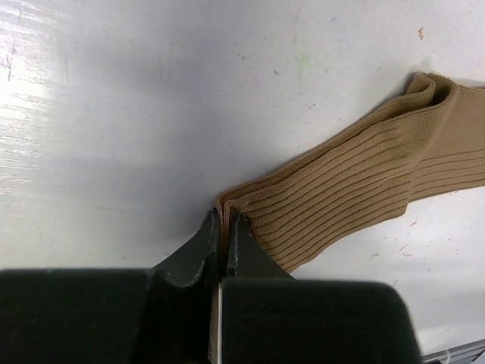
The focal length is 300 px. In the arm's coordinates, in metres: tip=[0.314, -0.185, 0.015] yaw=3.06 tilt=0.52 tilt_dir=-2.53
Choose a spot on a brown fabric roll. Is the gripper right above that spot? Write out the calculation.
Brown fabric roll: pixel (417, 148)
Going straight down, the gripper lands at: (224, 211)
Offset right in the picture ≈ 0.111 m
Offset up in the picture ≈ 0.024 m
Picture right, in the arm's axes = (cos(yaw), sin(yaw)) = (cos(3.06), sin(3.06)) = (-0.997, 0.082)
Picture up, in the arm's axes = (-sin(yaw), cos(yaw)) = (-0.082, -0.997)
Move = offset right · picture right + offset up · picture up = 0.111 · (-0.997, 0.082) + 0.024 · (-0.082, -0.997) = (-0.113, -0.015) m
Goal = tip + move = (0.314, -0.185) + (-0.113, -0.015) = (0.201, -0.200) m
Length of the move = √((-0.113)² + (-0.015)²) = 0.114 m
Lined up (within 0.02 m)? 0.114 ≥ 0.02, so no
